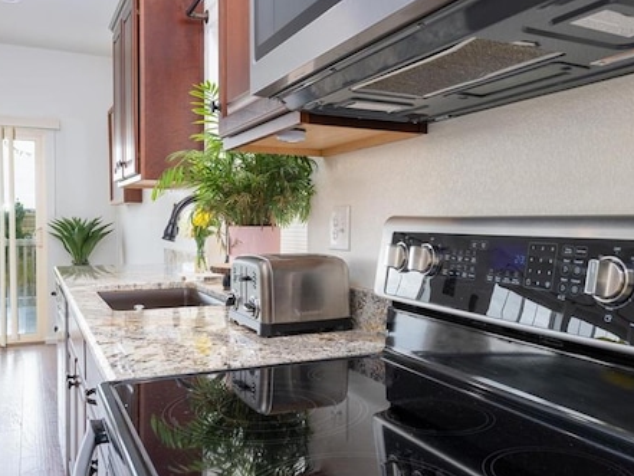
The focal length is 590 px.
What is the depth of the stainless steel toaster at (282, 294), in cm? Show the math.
Edge pixels: (227, 298), (349, 297)
True size ≈ 28.0 cm
Size in the image = √((349 − 227)² + (298 − 297)²) = 122 px
Distance = focal length × true size / size in the image = 590 × 28.0 / 122 = 135.4 cm
